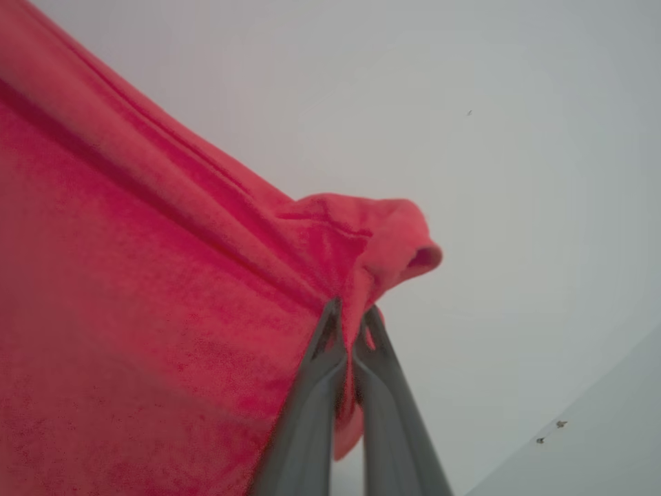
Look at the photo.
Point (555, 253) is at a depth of 396 mm.
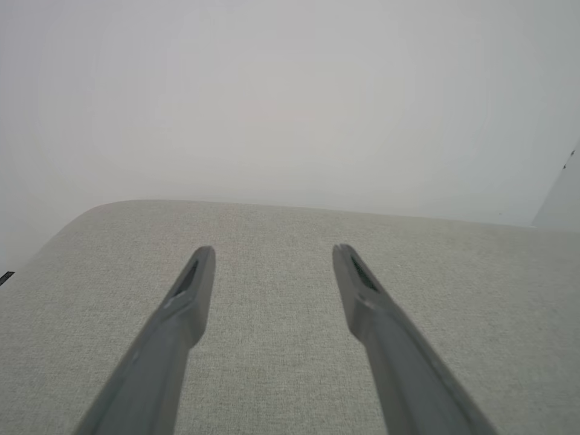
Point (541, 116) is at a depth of 667 mm.
